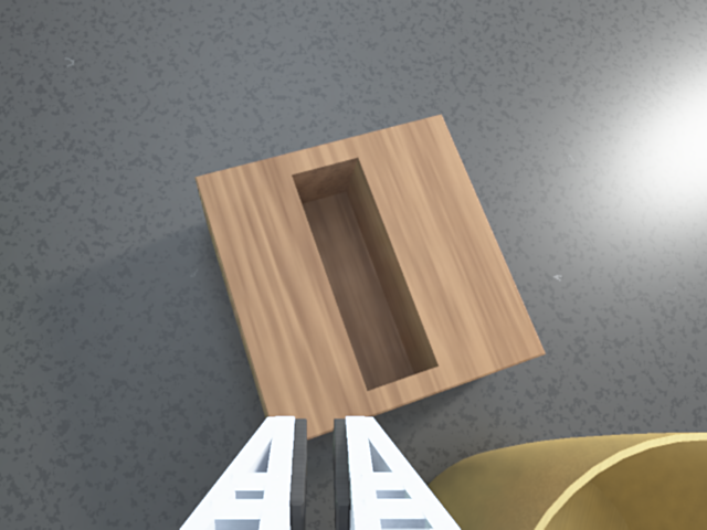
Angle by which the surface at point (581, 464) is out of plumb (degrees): 1
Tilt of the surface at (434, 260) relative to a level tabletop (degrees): 0
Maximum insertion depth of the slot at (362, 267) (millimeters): 26
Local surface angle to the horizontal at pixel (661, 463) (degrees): 87
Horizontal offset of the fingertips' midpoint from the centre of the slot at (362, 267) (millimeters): 49
